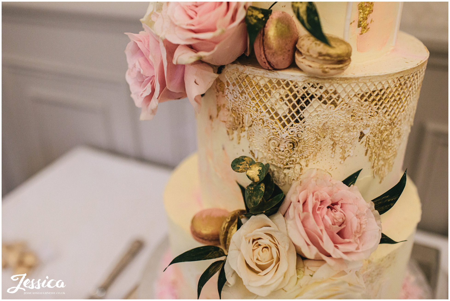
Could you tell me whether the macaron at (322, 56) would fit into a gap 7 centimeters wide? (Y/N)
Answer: Y.
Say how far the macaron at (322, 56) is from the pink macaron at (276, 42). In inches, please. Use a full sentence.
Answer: Measured point to point, the macaron at (322, 56) and the pink macaron at (276, 42) are 1.4 inches apart.
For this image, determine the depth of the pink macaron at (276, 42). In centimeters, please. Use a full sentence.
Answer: The depth of the pink macaron at (276, 42) is 33.0 centimeters.
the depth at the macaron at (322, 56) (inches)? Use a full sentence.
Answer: The macaron at (322, 56) appears at a camera distance of 12.6 inches.
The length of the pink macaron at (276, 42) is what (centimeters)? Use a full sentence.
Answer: The true length of the pink macaron at (276, 42), not its pixel size, is 4.3 centimeters.
